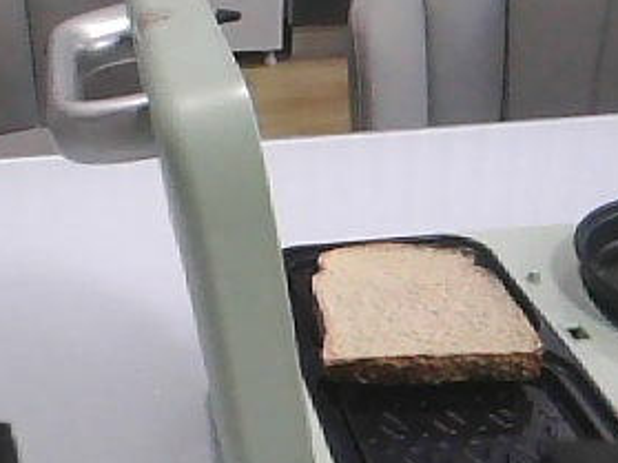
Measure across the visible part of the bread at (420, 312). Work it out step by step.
Actual size ≈ 10.2 cm
Edge pixels: (320, 312), (523, 312)
Size in pixels = 523 − 320 = 203 px
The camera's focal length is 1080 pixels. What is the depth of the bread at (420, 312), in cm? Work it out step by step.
Depth = focal length × actual size / size in pixels = 1080 × 10.2 / 203 = 54.3 cm
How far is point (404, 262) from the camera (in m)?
0.605
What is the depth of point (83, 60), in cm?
45.7
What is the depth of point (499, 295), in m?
0.563
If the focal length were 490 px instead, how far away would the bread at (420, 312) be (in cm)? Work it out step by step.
Depth = focal length × actual size / size in pixels = 490 × 10.2 / 203 = 24.6 cm
